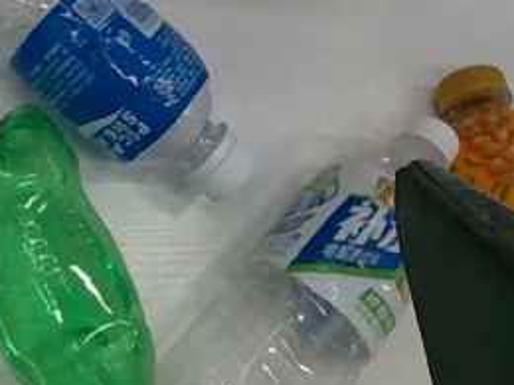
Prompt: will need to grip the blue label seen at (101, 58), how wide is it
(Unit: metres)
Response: roughly 0.068 metres

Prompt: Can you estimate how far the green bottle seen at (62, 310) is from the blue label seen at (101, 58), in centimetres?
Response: It comes to 10.2 centimetres.

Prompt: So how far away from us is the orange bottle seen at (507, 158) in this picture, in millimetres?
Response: Estimated at 398 millimetres.

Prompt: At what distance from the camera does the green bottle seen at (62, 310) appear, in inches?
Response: It's roughly 11.6 inches from the lens.

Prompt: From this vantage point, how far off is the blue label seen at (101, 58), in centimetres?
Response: The blue label seen at (101, 58) sits about 32.0 centimetres away.

